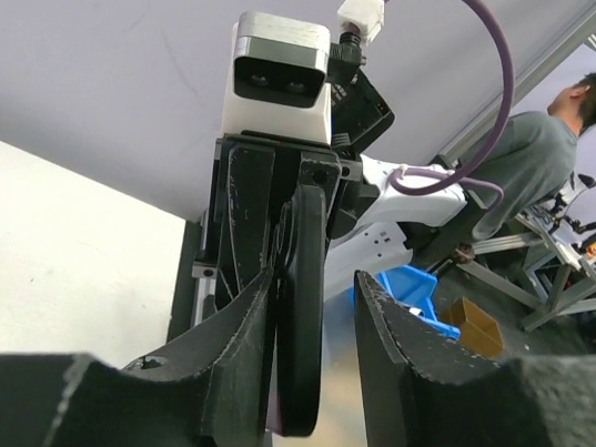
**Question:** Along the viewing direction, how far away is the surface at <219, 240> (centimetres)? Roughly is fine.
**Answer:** Around 26 centimetres.

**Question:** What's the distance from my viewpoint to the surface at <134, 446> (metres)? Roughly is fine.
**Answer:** Around 0.05 metres.

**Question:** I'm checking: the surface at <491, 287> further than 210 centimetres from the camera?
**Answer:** Yes.

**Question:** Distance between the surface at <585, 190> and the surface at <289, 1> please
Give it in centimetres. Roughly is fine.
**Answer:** Around 300 centimetres.

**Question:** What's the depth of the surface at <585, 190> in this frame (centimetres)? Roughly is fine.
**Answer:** Around 287 centimetres.

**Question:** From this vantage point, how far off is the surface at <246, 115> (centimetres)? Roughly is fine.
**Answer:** Around 23 centimetres.

